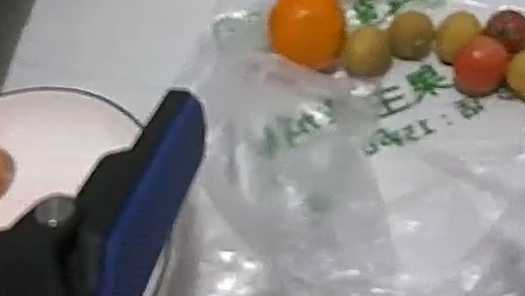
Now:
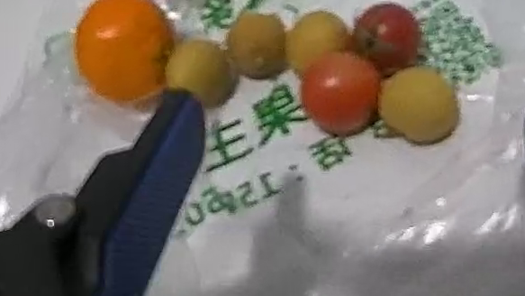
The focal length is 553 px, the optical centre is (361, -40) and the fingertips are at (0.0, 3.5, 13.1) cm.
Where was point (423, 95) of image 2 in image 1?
out of view
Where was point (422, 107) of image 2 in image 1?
out of view
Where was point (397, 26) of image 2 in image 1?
[519, 25]
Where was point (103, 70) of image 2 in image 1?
[297, 41]
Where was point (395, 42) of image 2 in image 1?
[519, 35]
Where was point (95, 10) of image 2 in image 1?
out of view
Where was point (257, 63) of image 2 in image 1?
[416, 44]
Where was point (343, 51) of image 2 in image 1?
[484, 37]
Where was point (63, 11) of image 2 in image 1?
out of view
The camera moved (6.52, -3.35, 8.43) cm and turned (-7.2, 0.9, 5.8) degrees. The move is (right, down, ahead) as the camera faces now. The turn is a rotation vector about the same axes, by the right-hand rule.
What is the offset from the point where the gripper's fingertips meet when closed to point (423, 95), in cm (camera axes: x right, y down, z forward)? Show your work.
Same point in image 1: out of view, so can't triangulate
Depth by eye ≈ 17.5 cm
Right of the camera = (x - centre x) × depth / focal length = (423 - 361) × 17.5 / 553 = 2.0 cm
Down from the camera = (y - centre y) × depth / focal length = (95 - (-40)) × 17.5 / 553 = 4.3 cm
From the fingertips = (right, down, depth) - fingertips = (2.0, 4.3, 17.5) - (0.0, 3.5, 13.1) = (2.0, 0.8, 4.4) cm
Between the fingers? no
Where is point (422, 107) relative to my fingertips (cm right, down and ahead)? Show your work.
Same point in image 1: out of view, so can't triangulate
Depth by eye ≈ 17.3 cm
Right of the camera ≈ 2.0 cm
Down from the camera ≈ 4.8 cm
From the fingertips = (right, down, depth) - fingertips = (2.0, 4.8, 17.3) - (0.0, 3.5, 13.1) = (2.0, 1.3, 4.2) cm
Between the fingers? no
